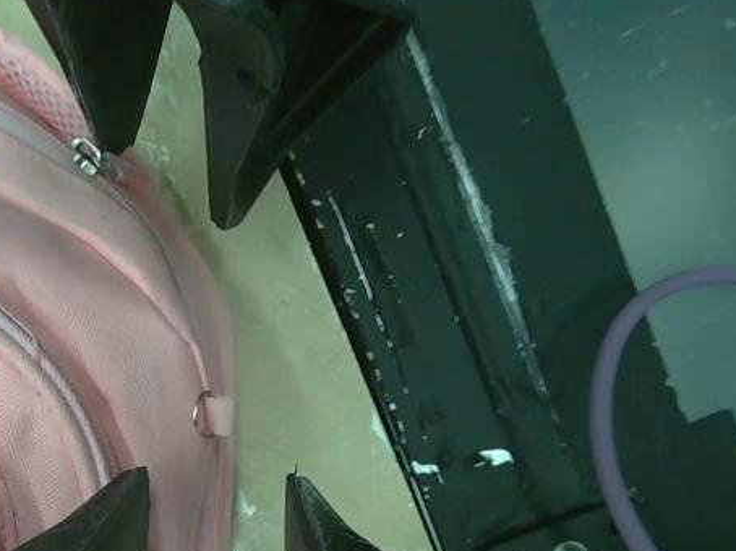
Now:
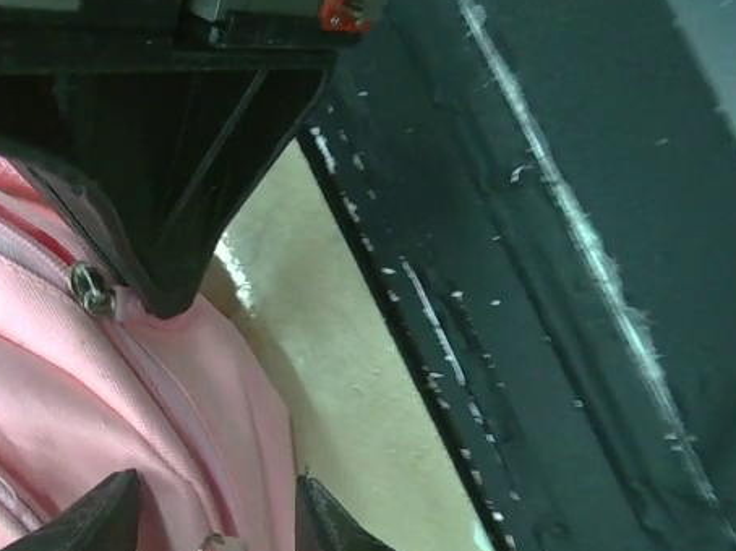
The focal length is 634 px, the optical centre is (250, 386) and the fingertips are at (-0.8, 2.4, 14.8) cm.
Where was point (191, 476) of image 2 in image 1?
[190, 338]
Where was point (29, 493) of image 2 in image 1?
[48, 340]
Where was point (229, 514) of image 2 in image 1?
[219, 374]
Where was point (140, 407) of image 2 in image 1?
[151, 277]
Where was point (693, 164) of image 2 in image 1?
[546, 139]
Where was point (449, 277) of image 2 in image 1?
[365, 212]
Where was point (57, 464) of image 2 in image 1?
[74, 317]
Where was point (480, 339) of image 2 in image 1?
[386, 263]
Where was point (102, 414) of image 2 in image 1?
[116, 278]
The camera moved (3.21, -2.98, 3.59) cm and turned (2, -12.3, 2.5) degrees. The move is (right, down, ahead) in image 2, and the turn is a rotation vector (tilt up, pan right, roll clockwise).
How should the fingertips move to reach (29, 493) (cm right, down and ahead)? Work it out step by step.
Same point in image 1: (48, 340)
Lens distortion: small
Corrected for the turn = (48, 340) rotated by (-2, 12.3, -2.5) degrees = (189, 369)
Parallax in x = 189 − 29 = 160 px
Pixels from centre = 189 − 250 = -61 px
Depth = (focal length × move right − pixels from centre × move ahead) / parallax = (634 × 3.21 − (-61) × 3.59) / 160 = (2035.14 − (-218.99)) / 160 = 2254.13 / 160 = 14.1 cm
Right of the camera = (x − centre x) × depth / focal length = (29 − 250) × 14.1 / 634 = -4.9 cm
Down from the camera = (y − centre y) × depth / focal length = (493 − 386) × 14.1 / 634 = 2.4 cm
Offset = (right, down, depth) − fingertips = (-4.9, 2.4, 14.1) − (-0.8, 2.4, 14.8) = (-4.1, 0.0, -0.7) cm
Would closing now pinch that exact spot? maybe
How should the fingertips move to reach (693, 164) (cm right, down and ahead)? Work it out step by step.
Same point in image 1: (546, 139)
Lens distortion: small
Corrected for the turn = (546, 139) rotated by (-2, 12.3, -2.5) degrees = (714, 115)
Parallax in y = 115 − 164 = -49 px
Pixels from centre = 115 − 386 = -271 px
Depth = (focal length × move down − pixels from centre × move ahead) / parallax = (634 × (-2.98) − (-271) × 3.59) / (-49) = (-1889.32 − (-972.89)) / (-49) = -916.43 / (-49) = 18.7 cm
Right of the camera ≈ 13.3 cm
Down from the camera ≈ -6.6 cm
Offset = (right, down, depth) − fingertips = (13.3, -6.6, 18.7) − (-0.8, 2.4, 14.8) = (14.1, -9.0, 3.9) cm
Would closing now pinch that exact spot? no
